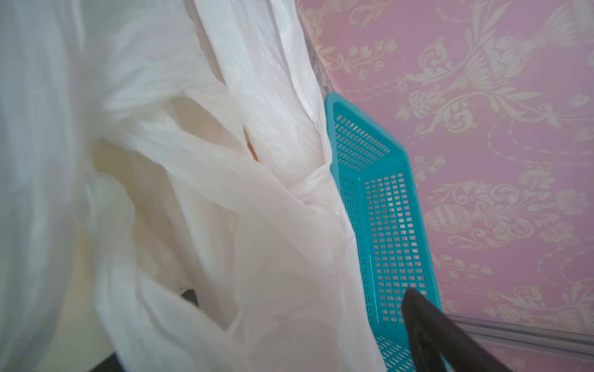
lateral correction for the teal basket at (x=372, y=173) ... Right.
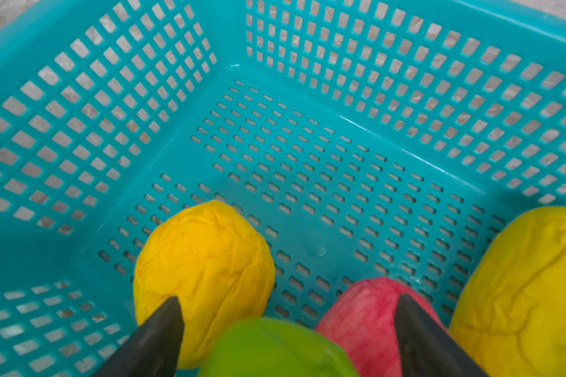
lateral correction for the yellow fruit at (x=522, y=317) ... Right.
